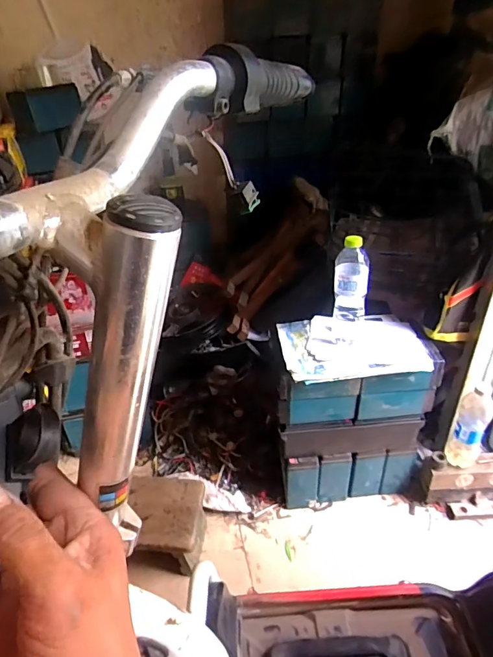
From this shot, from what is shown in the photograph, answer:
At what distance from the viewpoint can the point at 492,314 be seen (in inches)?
35.13

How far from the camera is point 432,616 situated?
0.621 m

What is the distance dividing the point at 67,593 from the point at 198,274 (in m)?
1.243

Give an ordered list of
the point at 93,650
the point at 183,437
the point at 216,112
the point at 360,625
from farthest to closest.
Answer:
the point at 183,437, the point at 360,625, the point at 216,112, the point at 93,650

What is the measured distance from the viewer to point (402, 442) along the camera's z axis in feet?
3.361

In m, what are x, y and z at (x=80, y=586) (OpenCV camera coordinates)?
(-0.081, 0.126, 0.212)

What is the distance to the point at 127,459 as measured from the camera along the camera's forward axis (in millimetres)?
273

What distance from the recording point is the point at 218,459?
114.6 cm

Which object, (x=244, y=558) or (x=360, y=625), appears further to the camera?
(x=244, y=558)

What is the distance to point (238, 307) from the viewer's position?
1.238 meters

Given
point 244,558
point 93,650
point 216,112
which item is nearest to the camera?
point 93,650

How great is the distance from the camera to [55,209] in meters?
0.195

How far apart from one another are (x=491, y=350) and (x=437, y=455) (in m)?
0.279

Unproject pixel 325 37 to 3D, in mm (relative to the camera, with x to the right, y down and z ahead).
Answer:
(213, -787, 1176)

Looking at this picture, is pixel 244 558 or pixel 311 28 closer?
pixel 244 558

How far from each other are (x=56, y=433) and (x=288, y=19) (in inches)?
49.67

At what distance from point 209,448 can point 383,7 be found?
4.350ft

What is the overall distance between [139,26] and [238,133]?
0.399 m

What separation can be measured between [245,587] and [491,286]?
814mm

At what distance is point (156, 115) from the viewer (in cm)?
27.3

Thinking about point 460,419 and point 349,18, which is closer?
point 460,419

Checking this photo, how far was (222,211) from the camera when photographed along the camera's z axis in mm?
1504

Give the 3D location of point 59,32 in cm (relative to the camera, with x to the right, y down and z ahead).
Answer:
(-51.4, -81.4, 119.5)
